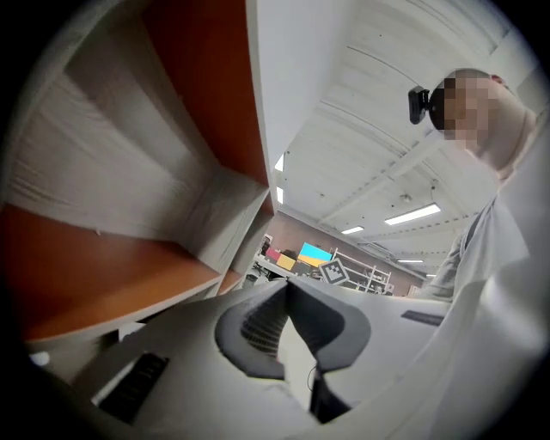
<question>Under 90 centimetres from the camera, point (384, 138)?
a) Yes
b) No</question>
<answer>b)</answer>
<question>How far does point (192, 284) lie from the point of view of this shot?
a) 9.9 centimetres
b) 14.5 centimetres</question>
<answer>b)</answer>
<question>Is point (329, 252) less than 800 centimetres out from the lens?
a) Yes
b) No</question>
<answer>a)</answer>
<question>From this vantage point, how far off is point (192, 129)?
a) 9.1 centimetres
b) 29.1 centimetres
c) 16.3 centimetres</question>
<answer>c)</answer>
<question>Depth to point (360, 235), please.
a) 463.3 centimetres
b) 1849.9 centimetres
c) 925.8 centimetres</question>
<answer>a)</answer>
<question>Point (192, 129) is how far from point (267, 185)?
a) 28.8 centimetres
b) 17.3 centimetres
c) 79.6 centimetres
d) 47.9 centimetres</question>
<answer>b)</answer>
